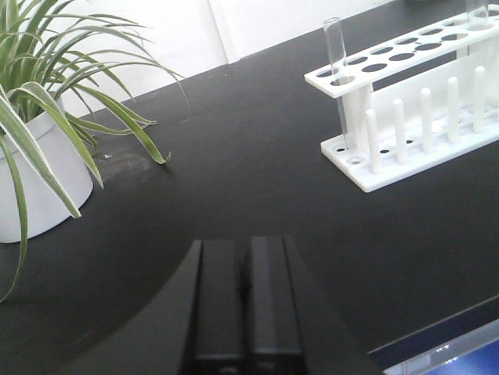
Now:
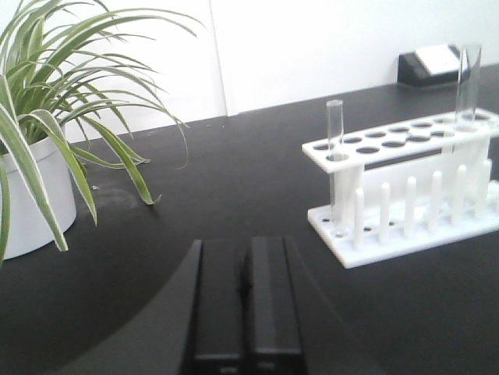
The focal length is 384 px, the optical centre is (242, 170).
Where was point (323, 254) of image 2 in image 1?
[341, 183]
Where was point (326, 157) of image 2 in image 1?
[331, 83]
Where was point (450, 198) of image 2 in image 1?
[469, 104]
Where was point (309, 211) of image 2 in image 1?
[322, 143]
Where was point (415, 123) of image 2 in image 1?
[424, 30]
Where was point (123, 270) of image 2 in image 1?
[145, 230]
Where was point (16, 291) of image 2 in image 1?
[47, 264]
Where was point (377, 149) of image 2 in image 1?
[385, 65]
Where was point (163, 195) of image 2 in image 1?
[173, 152]
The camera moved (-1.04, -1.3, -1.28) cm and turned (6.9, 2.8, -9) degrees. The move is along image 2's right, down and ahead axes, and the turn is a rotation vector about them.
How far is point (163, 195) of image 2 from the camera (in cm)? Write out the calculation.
Same point in image 1: (173, 152)
Lens distortion: small
Corrected for the turn = (173, 152) rotated by (-6.9, -2.8, 9) degrees = (154, 186)
Disparity in x = 154 − 163 = -9 px, too small to triangulate
Estimated depth ≈ 56.9 cm
